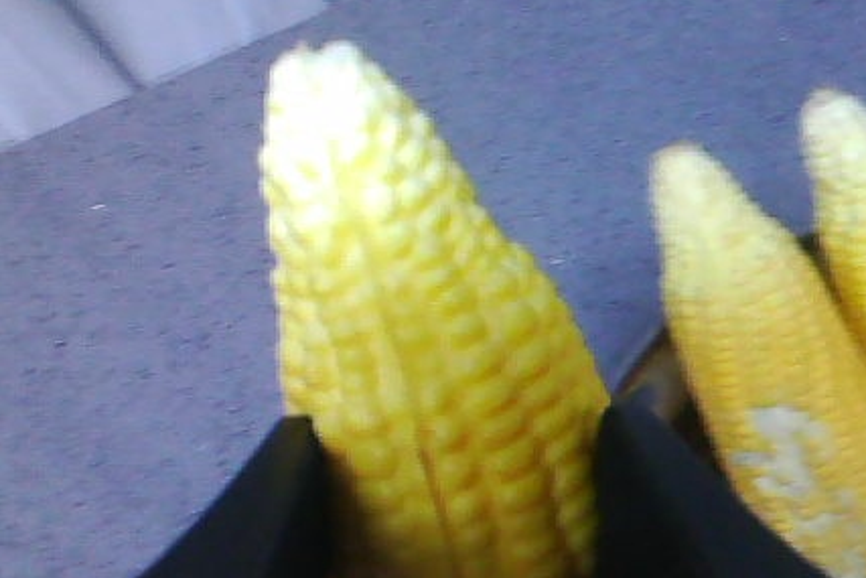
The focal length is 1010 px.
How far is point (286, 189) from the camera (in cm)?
11.1
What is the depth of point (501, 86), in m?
0.511
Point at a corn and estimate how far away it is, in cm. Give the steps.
Pixel: (437, 362)
Endpoints: (311, 414), (603, 387)
Apparent size = sqrt((603 - 311)^2 + (414 - 387)^2) = 293 px
Real size: about 3.4 cm
Distance from the camera = focal length * real size / apparent size = 1010 * 3.4 / 293 = 11.7 cm
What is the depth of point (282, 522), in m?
0.091
